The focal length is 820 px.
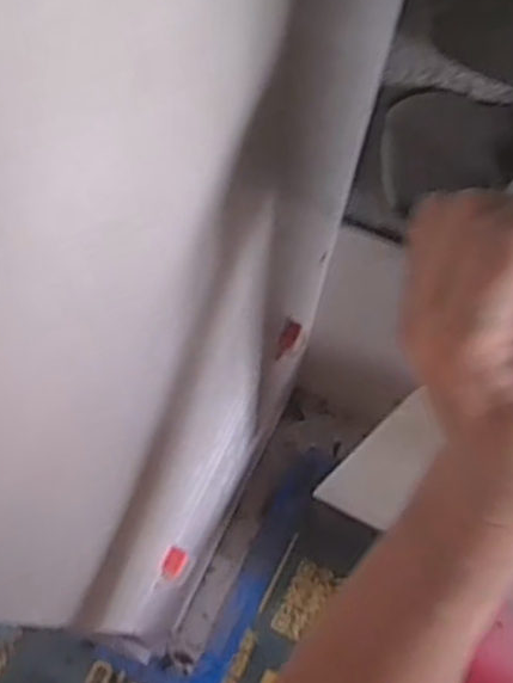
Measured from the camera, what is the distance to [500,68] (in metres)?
0.593

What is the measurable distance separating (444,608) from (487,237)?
165 millimetres

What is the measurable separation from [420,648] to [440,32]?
0.427 metres

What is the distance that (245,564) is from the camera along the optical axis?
1.306 m

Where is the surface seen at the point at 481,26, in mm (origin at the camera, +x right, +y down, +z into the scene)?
(153, -217, 568)

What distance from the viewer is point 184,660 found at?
1.237m

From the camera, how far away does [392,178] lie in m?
0.772

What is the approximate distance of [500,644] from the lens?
3.209 feet

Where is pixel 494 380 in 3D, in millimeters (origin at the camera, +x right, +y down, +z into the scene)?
(78, 12, 275)

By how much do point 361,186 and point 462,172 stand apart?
5.88 inches

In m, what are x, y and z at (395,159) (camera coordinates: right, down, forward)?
(0.124, -0.166, 0.749)

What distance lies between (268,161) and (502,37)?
0.851 ft

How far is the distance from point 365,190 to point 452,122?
0.169 metres

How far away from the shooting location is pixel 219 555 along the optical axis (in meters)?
1.295

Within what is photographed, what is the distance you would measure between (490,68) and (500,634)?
26.43 inches

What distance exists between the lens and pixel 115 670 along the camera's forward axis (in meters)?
1.233

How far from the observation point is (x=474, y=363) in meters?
0.274

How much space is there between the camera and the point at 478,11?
557mm
